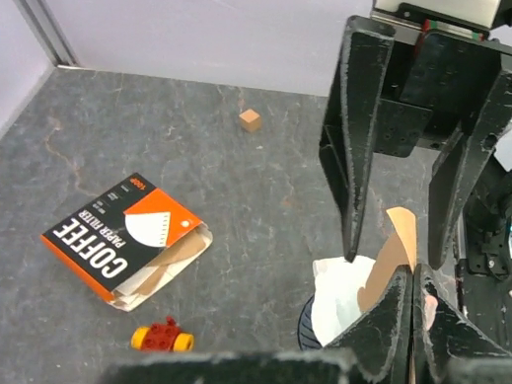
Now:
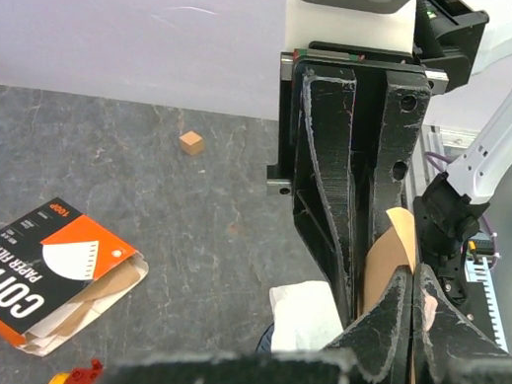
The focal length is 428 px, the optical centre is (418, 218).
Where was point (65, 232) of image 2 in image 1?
[143, 203]
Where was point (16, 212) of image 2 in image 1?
[104, 185]
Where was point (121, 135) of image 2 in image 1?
[189, 114]
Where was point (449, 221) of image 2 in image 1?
[493, 197]
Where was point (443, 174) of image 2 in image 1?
[492, 149]
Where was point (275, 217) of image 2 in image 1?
[326, 191]
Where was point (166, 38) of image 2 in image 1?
[226, 19]
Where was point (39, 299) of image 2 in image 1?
[124, 262]
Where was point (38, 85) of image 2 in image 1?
[120, 69]
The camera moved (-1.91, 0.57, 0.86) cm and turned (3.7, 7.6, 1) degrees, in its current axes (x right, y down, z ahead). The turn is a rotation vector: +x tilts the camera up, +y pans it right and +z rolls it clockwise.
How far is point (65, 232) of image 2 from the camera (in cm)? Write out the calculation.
In image 1: (143, 203)
Lens distortion: small
Without the rotation = (143, 203) rotated by (-3.7, -7.6, -1) degrees = (55, 236)
Disparity in x = 55 - 65 = -10 px
Pixels from centre = 55 - 418 = -363 px
Depth = (focal length · move right - pixels from centre · move ahead) / disparity = (428 · (-1.91) - (-363) · 0.86) / (-10) = (-817.48 - (-312.18)) / (-10) = -505.3 / (-10) = 50.5 cm
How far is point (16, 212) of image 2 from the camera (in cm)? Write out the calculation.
In image 1: (104, 185)
Lens distortion: small
Without the rotation = (104, 185) rotated by (-3.7, -7.6, -1) degrees = (7, 217)
Disparity in x = 7 - 16 = -9 px, too small to triangulate
Depth ≈ 55.5 cm
